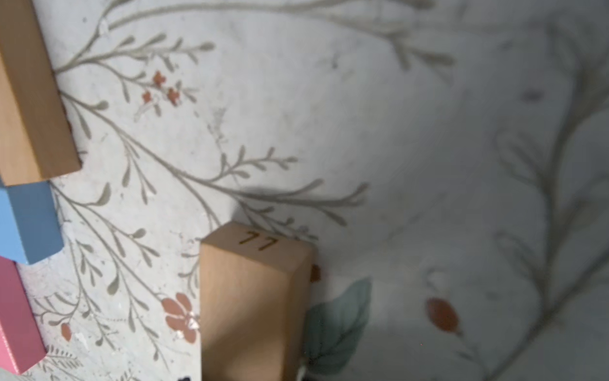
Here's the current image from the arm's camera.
### What distance separates pixel (193,156) from the camera in centimetres? Round it.
Approximately 9cm.

### For this image, determine the depth of pixel (359,294). I need it in centimetres. Round it.
Approximately 8cm.

### From this vantage point, how far off is pixel (465,283) in centimetres? Round it.
Approximately 7cm.

### Camera-to-pixel (442,256) range in centimetres? Round it.
Approximately 7cm.

### How far is pixel (465,283) away from pixel (3,44) in centimetres? Round it.
Approximately 13cm.

### I'd like the distance from the camera to pixel (510,240). I need it in centimetres. Round it.
Approximately 7cm.

